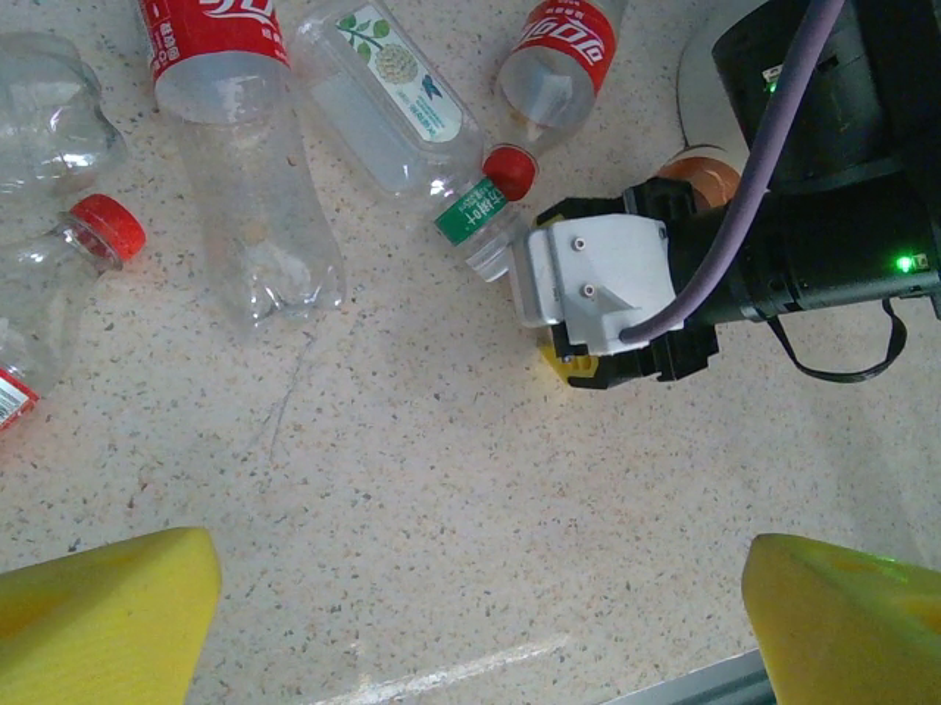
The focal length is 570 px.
Operator: From the red cap located at (510, 168), is the gripper toward the right or left edge of the image?
Robot: left
Operator: Does the leaf-print label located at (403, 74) have to be pushed rightward to align with the gripper, assuming the gripper remains in place?
Robot: yes
